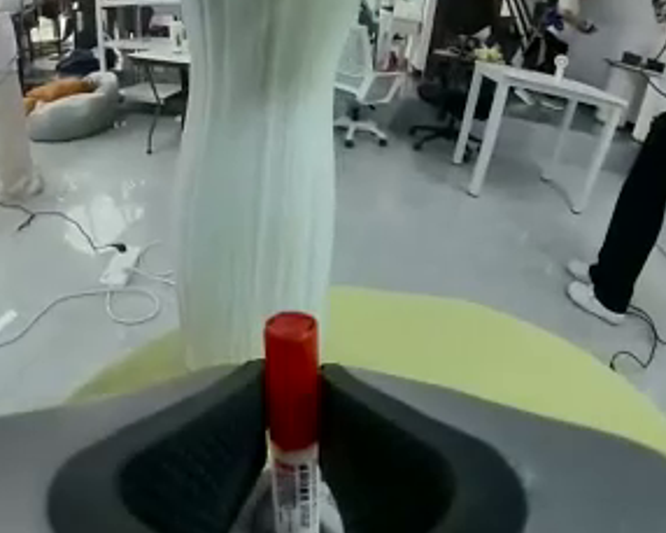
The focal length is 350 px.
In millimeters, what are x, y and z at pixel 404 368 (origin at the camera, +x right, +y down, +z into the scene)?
(54, 79, 270)

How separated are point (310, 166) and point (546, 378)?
0.257m

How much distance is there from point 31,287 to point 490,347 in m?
1.428

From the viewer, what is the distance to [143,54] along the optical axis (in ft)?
5.335

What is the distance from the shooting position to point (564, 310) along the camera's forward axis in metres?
1.347

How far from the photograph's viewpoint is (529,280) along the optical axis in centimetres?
147.1

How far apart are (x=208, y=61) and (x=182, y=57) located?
197.8 cm

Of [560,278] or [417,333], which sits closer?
[417,333]

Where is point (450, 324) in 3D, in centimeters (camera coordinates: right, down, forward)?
(10.5, 5.3, 31.5)

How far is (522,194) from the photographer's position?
7.048 ft

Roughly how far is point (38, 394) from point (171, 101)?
190.0cm

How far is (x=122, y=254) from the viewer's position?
4.079 ft

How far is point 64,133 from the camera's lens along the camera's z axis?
197.6cm

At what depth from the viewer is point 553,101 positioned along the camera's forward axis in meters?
3.309

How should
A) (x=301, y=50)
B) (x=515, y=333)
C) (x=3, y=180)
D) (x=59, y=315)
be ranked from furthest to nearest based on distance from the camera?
(x=3, y=180)
(x=59, y=315)
(x=515, y=333)
(x=301, y=50)

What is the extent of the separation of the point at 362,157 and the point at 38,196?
78.94 inches

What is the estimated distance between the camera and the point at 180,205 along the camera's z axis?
6.23 inches

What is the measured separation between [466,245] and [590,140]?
130.77 inches

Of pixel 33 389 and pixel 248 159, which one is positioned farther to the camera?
pixel 33 389

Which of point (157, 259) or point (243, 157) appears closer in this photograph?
point (243, 157)

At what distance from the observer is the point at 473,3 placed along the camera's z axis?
5.000 metres

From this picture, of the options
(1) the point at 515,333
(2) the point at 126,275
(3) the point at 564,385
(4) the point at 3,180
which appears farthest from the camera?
(4) the point at 3,180

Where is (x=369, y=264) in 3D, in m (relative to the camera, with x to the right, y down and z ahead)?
(0.146, -0.008, 1.433)
